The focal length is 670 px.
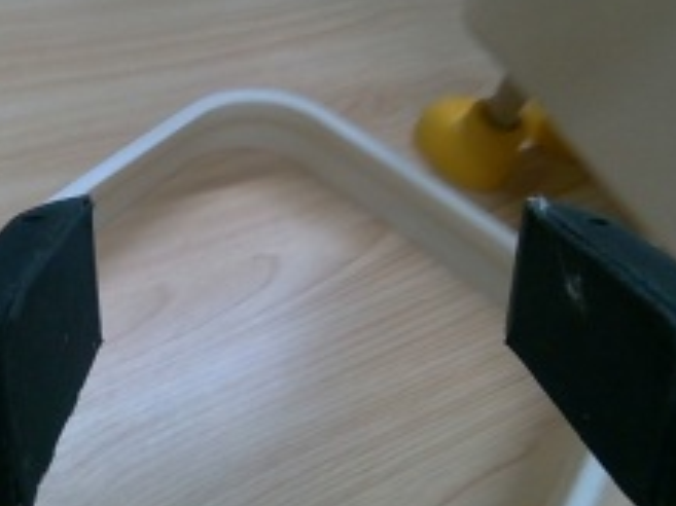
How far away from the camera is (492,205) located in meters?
0.290

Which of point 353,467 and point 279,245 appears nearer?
point 353,467

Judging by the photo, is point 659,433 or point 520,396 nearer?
point 659,433

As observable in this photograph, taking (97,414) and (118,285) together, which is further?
(118,285)

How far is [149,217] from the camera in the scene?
0.242 meters

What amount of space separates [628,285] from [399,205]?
186mm

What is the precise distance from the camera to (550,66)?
0.206 meters

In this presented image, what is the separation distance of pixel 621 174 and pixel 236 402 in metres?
0.131

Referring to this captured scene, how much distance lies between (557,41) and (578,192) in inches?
4.58

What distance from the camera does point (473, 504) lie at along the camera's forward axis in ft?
0.703

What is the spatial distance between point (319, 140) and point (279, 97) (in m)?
0.023

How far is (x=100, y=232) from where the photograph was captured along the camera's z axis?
23.3 centimetres

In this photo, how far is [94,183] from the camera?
0.738 feet

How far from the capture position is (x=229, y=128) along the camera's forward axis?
26.5 cm

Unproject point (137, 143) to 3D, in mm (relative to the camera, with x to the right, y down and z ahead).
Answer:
(-74, -40, 237)

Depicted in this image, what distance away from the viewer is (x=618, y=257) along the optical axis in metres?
0.086

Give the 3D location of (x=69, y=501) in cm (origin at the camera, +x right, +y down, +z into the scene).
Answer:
(-7.5, 6.9, 18.2)
